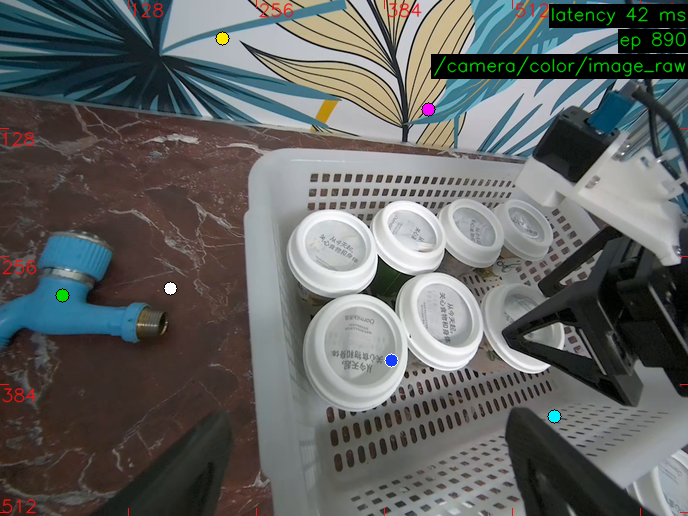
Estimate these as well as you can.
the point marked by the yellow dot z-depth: 34.9 cm
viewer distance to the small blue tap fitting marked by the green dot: 22.5 cm
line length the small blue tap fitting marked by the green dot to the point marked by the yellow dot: 29.9 cm
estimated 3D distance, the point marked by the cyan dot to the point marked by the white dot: 37.4 cm
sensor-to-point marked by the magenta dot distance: 46.7 cm
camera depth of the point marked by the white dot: 26.9 cm
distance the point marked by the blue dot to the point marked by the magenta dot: 41.6 cm
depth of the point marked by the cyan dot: 26.2 cm
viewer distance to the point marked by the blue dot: 19.4 cm
